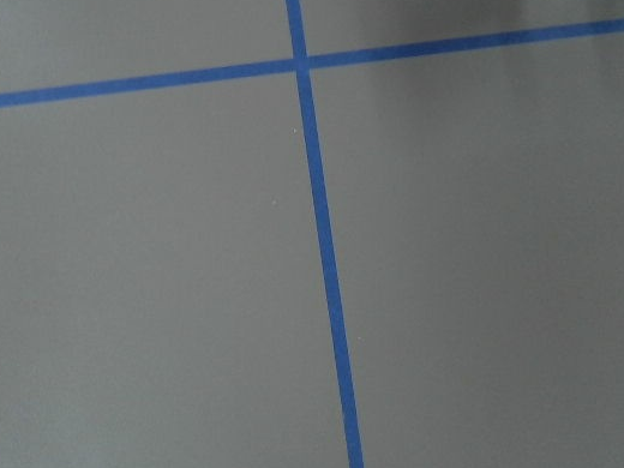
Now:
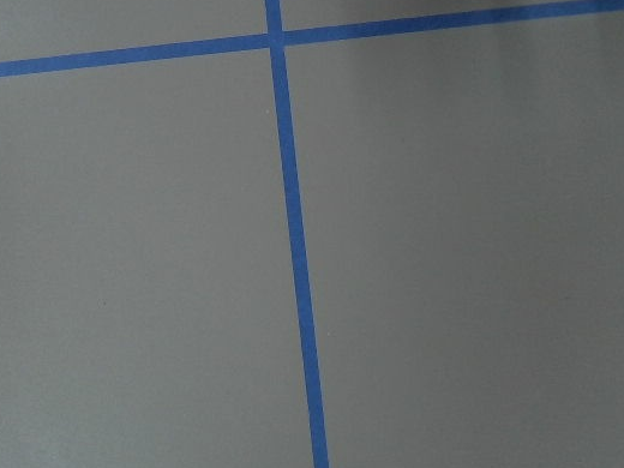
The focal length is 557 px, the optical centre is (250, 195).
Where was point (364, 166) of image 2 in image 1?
[387, 179]
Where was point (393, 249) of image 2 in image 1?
[416, 256]
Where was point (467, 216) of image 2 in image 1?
[484, 224]
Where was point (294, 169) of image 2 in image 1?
[322, 184]
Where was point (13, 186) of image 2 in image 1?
[55, 206]
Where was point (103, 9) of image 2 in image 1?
[139, 37]
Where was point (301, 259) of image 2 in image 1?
[331, 269]
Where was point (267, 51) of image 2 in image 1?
[293, 74]
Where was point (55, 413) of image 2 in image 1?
[99, 424]
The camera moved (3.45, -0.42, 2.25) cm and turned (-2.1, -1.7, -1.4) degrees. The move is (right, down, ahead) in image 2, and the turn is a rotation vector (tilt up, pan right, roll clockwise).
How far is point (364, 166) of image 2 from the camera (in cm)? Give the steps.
Same point in image 1: (387, 179)
Lens distortion: small
Without the rotation = (387, 179) rotated by (2.1, 1.7, 1.4) degrees = (406, 162)
Shift in x = 406 - 364 = 42 px
Pixels from centre = 406 - 250 = 156 px
Depth = (focal length * move right - pixels from centre * move ahead) / shift = (557 * 3.45 - 156 * 2.25) / 42 = (1921.65 - 351) / 42 = 1570.65 / 42 = 37.4 cm
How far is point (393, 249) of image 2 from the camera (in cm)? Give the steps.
Same point in image 1: (416, 256)
Lens distortion: small
Without the rotation = (416, 256) rotated by (2.1, 1.7, 1.4) degrees = (432, 240)
Shift in x = 432 - 393 = 39 px
Pixels from centre = 432 - 250 = 182 px
Depth = (focal length * move right - pixels from centre * move ahead) / shift = (557 * 3.45 - 182 * 2.25) / 39 = (1921.65 - 409.5) / 39 = 1512.15 / 39 = 38.8 cm
